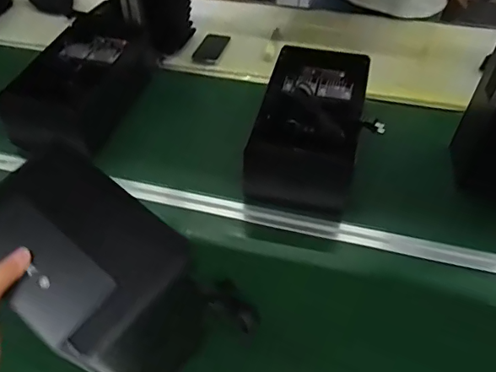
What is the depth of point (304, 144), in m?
0.902
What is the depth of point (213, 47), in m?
1.277
